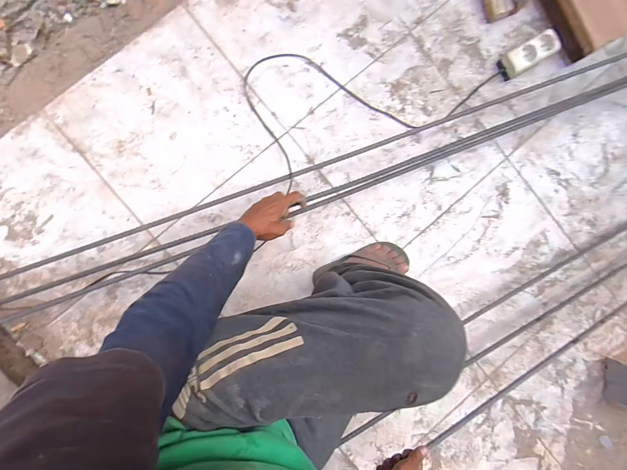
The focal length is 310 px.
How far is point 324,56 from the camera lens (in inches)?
30.13

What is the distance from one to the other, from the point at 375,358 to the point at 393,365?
0.052ft

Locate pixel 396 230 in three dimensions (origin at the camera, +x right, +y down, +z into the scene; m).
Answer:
(0.208, -0.010, 0.771)

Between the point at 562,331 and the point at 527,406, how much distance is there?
0.218 m

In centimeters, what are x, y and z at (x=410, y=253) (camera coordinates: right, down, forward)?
(24.3, 4.7, 76.9)

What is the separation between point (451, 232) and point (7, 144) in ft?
3.482

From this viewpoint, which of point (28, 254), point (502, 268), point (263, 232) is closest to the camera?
point (263, 232)

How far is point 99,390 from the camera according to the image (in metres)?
0.218

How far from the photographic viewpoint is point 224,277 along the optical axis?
0.438 meters

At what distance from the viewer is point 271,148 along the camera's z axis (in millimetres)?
743

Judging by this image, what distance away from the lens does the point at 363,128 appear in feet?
2.505

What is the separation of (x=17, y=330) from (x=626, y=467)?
1.563m

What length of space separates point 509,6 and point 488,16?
0.044 m

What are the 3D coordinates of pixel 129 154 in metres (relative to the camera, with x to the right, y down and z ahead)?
(-0.425, -0.184, 0.712)

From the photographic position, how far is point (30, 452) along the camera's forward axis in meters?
0.150

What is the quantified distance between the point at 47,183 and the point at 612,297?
1.437 meters

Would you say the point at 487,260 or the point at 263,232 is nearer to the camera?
the point at 263,232

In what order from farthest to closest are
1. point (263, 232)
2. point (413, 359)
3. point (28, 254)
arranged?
point (28, 254), point (263, 232), point (413, 359)

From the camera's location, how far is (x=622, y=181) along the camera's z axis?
84.8 centimetres

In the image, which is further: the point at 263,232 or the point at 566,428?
the point at 566,428

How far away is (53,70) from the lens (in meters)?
0.714

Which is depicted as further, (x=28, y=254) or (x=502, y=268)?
(x=502, y=268)

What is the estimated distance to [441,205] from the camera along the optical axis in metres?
0.784
